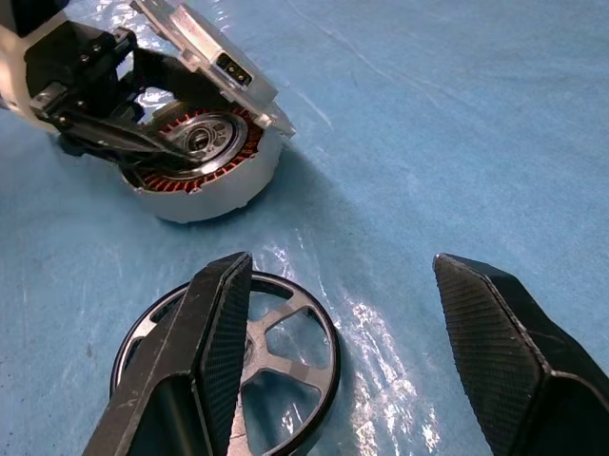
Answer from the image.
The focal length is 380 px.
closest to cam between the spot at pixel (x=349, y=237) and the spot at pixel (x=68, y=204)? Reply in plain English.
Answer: The spot at pixel (x=349, y=237) is closest.
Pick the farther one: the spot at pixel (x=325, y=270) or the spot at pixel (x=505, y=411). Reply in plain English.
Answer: The spot at pixel (x=325, y=270) is the farther one.
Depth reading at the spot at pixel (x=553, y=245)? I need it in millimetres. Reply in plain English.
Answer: Its depth is about 168mm.
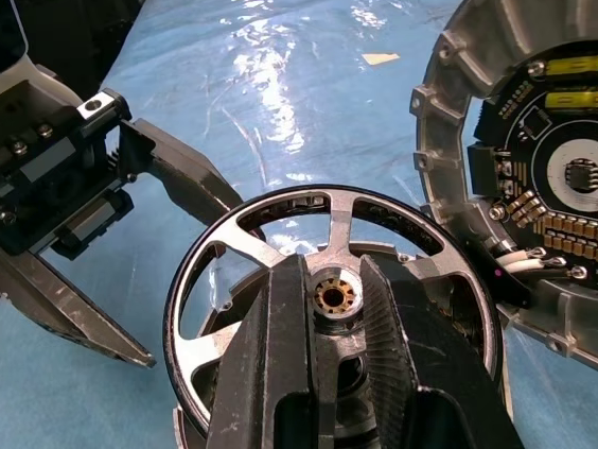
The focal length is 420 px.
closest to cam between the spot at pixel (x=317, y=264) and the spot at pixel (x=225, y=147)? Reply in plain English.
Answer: The spot at pixel (x=317, y=264) is closest.
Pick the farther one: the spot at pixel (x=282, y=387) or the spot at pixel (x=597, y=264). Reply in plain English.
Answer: The spot at pixel (x=597, y=264) is the farther one.
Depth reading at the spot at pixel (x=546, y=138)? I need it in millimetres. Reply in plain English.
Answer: Its depth is about 96mm.
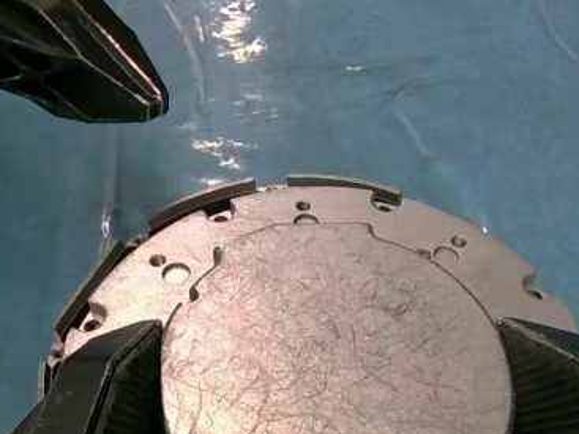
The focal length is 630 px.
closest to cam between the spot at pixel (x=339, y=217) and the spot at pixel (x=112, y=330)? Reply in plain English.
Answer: The spot at pixel (x=112, y=330) is closest.
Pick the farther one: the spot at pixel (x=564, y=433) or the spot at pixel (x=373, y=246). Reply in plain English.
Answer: The spot at pixel (x=373, y=246) is the farther one.
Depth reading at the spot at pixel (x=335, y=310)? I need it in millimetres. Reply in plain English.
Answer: Its depth is about 99mm.
